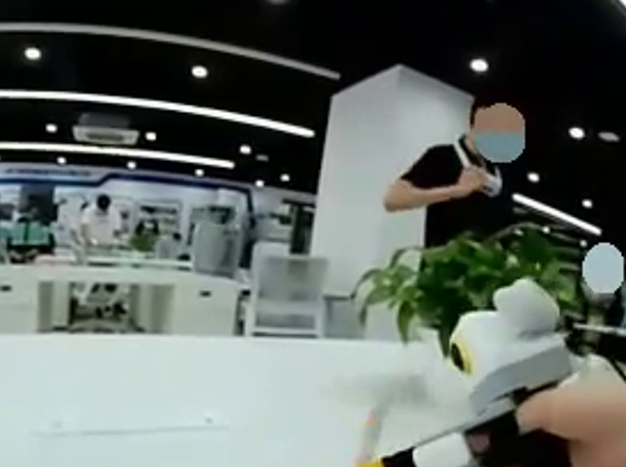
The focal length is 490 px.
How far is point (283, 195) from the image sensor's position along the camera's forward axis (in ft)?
18.640

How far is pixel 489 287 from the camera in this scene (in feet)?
2.349

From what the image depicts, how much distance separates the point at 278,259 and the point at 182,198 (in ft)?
9.243

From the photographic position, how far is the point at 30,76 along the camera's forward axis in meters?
4.253

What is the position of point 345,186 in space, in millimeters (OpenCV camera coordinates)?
(254, -384, 3896)

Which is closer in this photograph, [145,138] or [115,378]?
[115,378]

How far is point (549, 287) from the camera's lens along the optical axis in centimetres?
74.0

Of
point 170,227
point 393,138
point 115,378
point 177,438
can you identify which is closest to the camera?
point 177,438

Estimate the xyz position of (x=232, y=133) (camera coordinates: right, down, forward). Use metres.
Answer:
(-0.926, -1.201, 5.573)

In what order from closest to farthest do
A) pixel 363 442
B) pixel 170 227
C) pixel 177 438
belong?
1. pixel 177 438
2. pixel 363 442
3. pixel 170 227

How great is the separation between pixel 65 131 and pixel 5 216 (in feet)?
4.092

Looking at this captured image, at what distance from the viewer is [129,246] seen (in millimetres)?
5223

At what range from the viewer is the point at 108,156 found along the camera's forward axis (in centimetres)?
546.7

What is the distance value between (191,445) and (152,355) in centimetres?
43.2

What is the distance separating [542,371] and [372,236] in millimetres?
3174

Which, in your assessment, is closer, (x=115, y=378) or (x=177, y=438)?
(x=177, y=438)

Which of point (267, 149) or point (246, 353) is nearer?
point (246, 353)

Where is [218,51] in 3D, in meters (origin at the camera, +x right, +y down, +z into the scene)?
(-0.809, -1.649, 4.019)

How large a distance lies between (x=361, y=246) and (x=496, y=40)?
183.2 centimetres

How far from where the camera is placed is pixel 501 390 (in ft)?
0.859

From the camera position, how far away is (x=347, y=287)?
3570 millimetres

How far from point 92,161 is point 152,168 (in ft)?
2.481

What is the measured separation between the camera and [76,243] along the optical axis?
4.875 m
